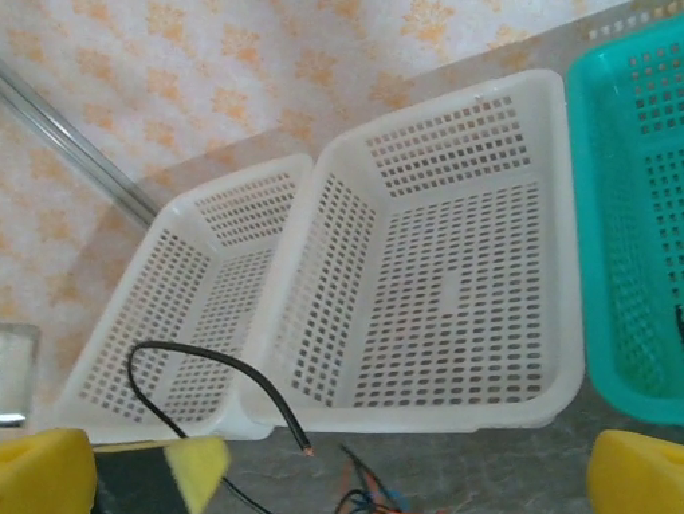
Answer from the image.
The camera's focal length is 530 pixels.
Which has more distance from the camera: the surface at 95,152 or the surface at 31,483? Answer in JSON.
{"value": "surface at 95,152"}
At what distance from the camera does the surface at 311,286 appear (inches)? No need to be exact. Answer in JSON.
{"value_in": 20}
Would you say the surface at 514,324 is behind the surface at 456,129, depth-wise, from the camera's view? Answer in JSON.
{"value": false}
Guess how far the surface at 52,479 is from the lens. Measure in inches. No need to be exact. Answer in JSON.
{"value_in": 3}
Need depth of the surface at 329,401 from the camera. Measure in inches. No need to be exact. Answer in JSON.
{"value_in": 19}
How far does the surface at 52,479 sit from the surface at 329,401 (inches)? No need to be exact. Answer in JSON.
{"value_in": 16}
